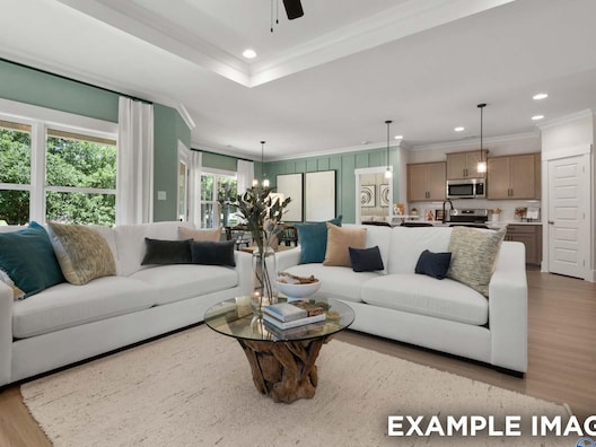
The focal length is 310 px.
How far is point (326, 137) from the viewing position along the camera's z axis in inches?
272

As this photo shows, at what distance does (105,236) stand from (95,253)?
40 centimetres

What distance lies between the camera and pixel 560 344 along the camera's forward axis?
261cm

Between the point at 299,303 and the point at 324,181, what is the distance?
22.0 feet

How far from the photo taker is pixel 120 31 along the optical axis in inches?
107

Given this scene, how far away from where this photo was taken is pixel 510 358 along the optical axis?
2.09 m

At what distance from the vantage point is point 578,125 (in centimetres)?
530

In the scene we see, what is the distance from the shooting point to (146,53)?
3155 millimetres

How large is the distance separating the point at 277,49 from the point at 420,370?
337 centimetres

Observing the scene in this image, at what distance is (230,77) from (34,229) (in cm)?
257

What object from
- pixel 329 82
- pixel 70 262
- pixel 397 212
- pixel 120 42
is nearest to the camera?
pixel 70 262

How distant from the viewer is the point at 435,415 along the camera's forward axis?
1.68 meters

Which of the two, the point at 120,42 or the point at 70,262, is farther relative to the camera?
the point at 120,42

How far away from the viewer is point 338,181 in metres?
8.21

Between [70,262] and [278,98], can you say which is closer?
[70,262]

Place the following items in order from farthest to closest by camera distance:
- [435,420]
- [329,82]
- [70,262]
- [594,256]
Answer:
[594,256]
[329,82]
[70,262]
[435,420]

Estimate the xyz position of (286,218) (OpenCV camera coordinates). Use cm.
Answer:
(-37, -15, 948)

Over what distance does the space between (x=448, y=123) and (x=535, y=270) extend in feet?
10.5

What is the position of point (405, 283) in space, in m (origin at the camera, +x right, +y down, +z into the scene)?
(0.87, 0.49, 2.58)

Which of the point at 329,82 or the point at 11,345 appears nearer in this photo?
the point at 11,345

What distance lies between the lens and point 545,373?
2.15 metres

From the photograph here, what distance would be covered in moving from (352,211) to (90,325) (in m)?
6.54

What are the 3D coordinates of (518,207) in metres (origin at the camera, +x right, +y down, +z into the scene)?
(4.60, -0.34, 6.71)
